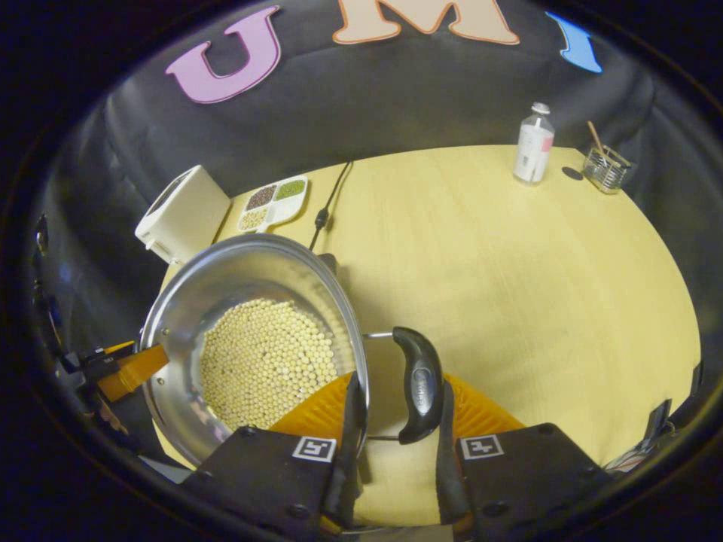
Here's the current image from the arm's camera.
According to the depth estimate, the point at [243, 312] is 9.2 inches from the camera.
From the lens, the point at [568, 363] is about 7.7 inches away.
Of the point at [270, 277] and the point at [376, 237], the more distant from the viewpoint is the point at [376, 237].
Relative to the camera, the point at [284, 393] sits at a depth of 7.3 inches.
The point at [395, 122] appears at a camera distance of 16.5 inches.
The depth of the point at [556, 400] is 7.0 inches.
